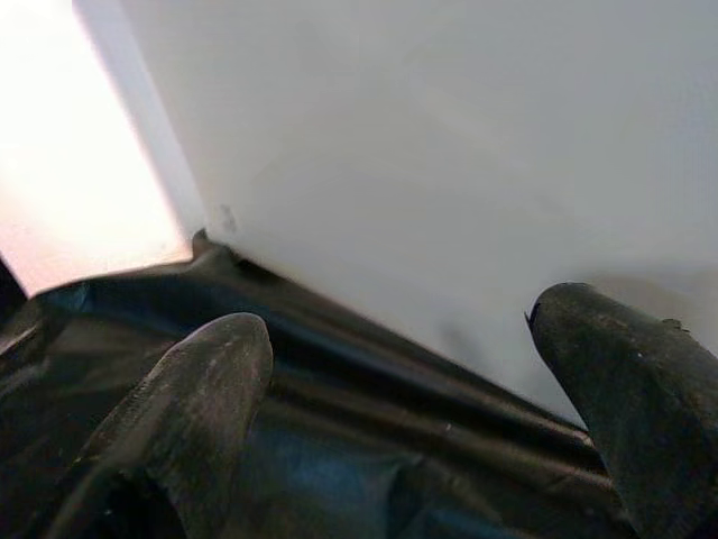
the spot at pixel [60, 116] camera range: 379 mm.
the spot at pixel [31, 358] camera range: 334 mm.
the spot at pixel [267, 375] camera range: 100 mm.
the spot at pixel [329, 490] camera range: 235 mm.
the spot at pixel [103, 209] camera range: 423 mm.
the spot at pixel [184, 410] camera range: 64 mm.
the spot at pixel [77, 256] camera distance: 427 mm.
